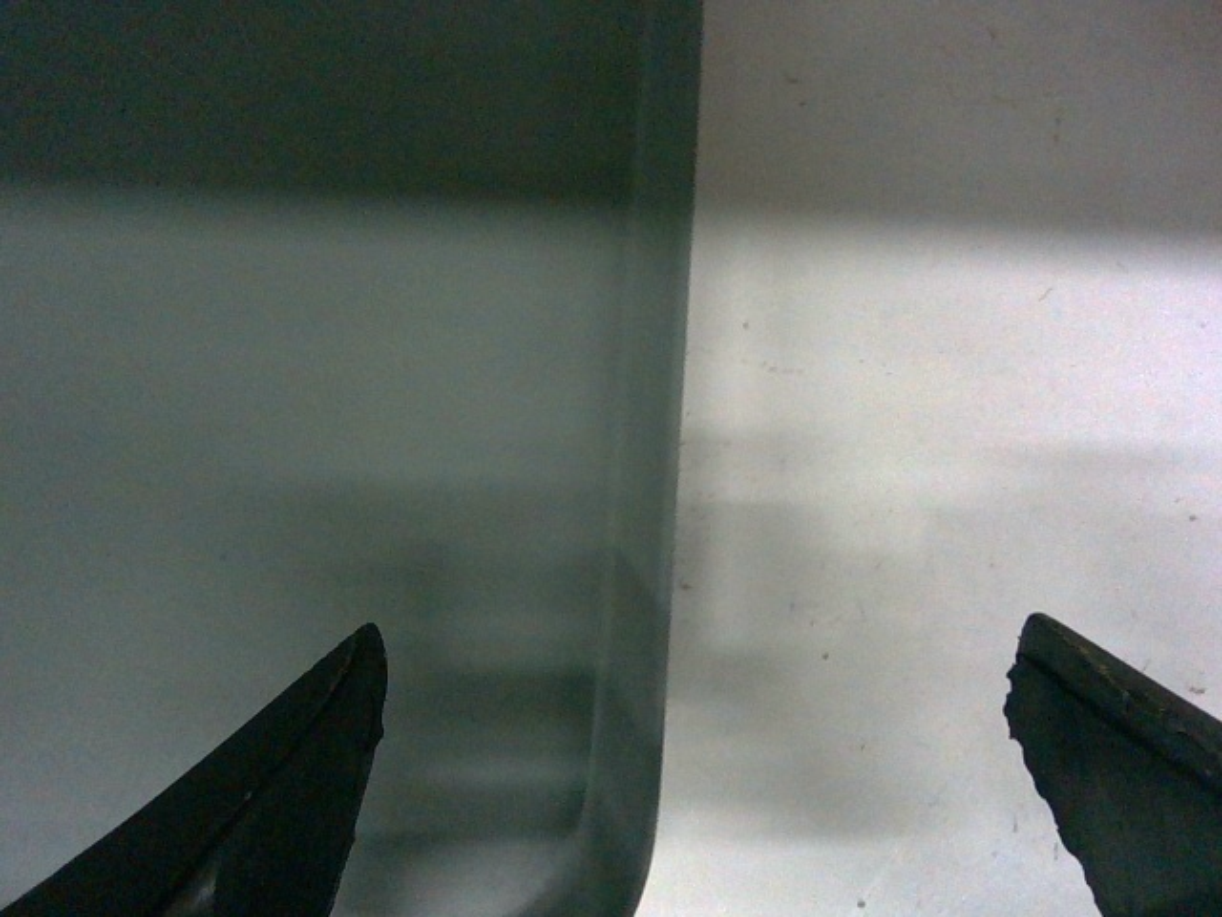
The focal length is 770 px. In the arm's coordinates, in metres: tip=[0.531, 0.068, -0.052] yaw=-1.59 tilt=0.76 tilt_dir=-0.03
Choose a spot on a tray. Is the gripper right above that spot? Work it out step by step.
Tray: at (308, 423)
Going straight down, the gripper lands at: (680, 646)
Offset right in the picture ≈ -0.065 m
Offset up in the picture ≈ 0.037 m
Picture right, in the arm's axes = (cos(yaw), sin(yaw)) = (cos(-1.59), sin(-1.59)) = (-0.019, -1.000)
Picture up, in the arm's axes = (-sin(yaw), cos(yaw)) = (1.000, -0.019)
Move = offset right × picture right + offset up × picture up = -0.065 × (-0.019, -1.000) + 0.037 × (1.000, -0.019) = (0.038, 0.064) m
New position = tip + move = (0.531, 0.068) + (0.038, 0.064) = (0.569, 0.132) m
Length of the move = √(0.038² + 0.064²) = 0.074 m
Lined up (within 0.02 m)? 0.074 ≥ 0.02, so no
